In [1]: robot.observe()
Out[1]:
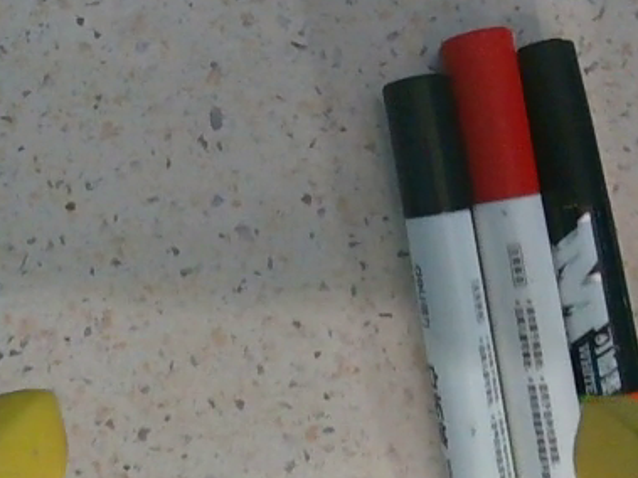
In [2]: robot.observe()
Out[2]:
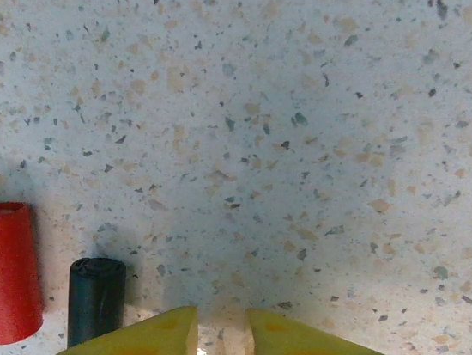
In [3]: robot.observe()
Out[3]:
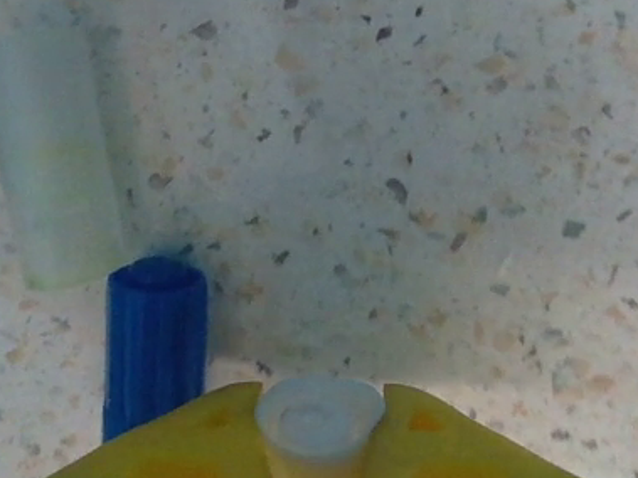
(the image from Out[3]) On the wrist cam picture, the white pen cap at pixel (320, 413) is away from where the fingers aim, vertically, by 1.0 cm up.
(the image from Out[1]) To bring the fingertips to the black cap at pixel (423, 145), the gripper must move 2.3 cm to the right, 1.6 cm up and 6.6 cm forward.
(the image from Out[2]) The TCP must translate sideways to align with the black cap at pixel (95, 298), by 3.3 cm to the left.
